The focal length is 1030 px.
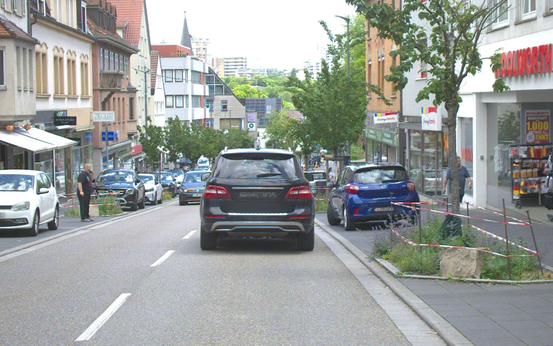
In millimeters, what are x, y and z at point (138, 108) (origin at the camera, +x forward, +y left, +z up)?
(75412, 10093, 4686)

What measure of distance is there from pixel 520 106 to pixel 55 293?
65.3 feet

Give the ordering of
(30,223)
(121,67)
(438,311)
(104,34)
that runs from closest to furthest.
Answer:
(438,311)
(30,223)
(104,34)
(121,67)

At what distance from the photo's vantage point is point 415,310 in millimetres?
10510

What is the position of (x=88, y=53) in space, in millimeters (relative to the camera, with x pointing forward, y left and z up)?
(54577, 9948, 6270)

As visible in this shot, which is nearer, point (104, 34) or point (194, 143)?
point (104, 34)

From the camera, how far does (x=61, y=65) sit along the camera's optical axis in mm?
46914

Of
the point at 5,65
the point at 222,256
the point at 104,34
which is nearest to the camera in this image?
the point at 222,256

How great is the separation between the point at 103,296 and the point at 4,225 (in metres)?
11.4

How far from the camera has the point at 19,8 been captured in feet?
127

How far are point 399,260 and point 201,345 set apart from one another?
22.8 ft

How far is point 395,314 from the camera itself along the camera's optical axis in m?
10.3

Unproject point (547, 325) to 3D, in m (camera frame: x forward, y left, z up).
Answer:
(9.26, -2.43, -1.35)

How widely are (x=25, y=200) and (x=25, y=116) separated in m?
14.4

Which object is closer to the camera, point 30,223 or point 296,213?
point 296,213

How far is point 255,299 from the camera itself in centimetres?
1122

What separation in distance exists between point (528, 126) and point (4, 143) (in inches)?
708

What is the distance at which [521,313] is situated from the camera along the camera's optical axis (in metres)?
9.96

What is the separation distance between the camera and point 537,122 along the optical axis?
25385 millimetres

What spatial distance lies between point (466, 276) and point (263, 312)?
131 inches

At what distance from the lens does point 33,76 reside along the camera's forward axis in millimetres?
37206

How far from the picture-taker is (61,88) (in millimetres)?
46834

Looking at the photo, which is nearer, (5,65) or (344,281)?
(344,281)
